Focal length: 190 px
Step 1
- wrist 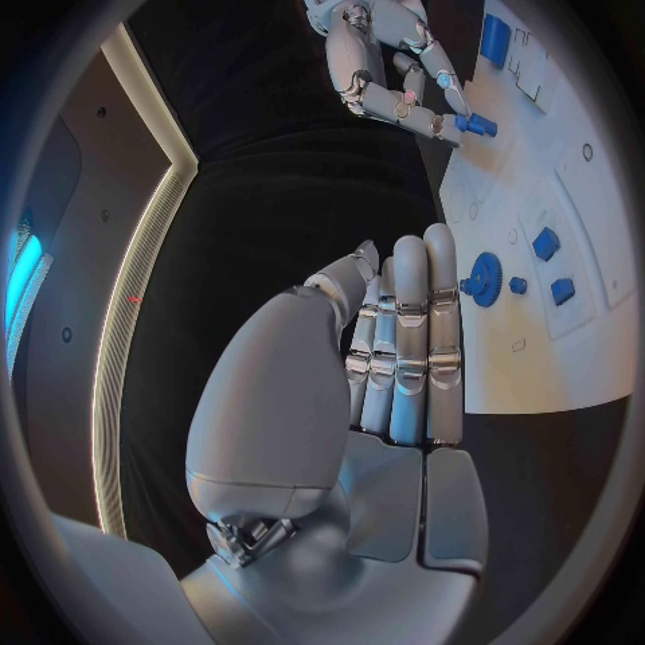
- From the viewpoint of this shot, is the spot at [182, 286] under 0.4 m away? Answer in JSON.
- {"answer": false}
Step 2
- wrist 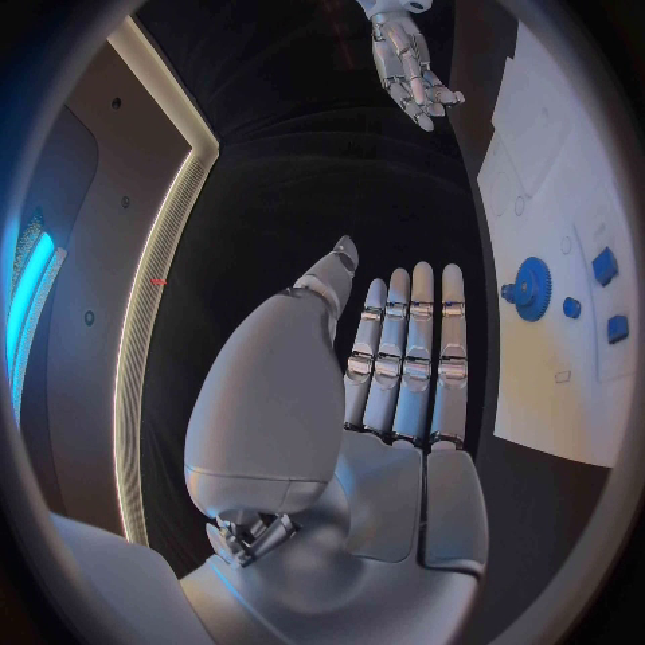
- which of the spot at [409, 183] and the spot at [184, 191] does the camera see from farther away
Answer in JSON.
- {"answer": "spot at [184, 191]"}
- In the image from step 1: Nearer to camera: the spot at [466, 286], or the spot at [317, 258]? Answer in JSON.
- {"answer": "spot at [466, 286]"}
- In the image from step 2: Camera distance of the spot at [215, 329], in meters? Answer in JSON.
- {"answer_m": 0.743}
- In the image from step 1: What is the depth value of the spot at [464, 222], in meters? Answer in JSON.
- {"answer_m": 0.252}
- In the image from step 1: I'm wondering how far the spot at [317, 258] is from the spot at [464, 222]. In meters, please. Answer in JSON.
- {"answer_m": 0.505}
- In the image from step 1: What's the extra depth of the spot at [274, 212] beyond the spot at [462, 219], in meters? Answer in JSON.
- {"answer_m": 0.536}
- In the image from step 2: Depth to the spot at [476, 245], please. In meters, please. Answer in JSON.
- {"answer_m": 0.473}
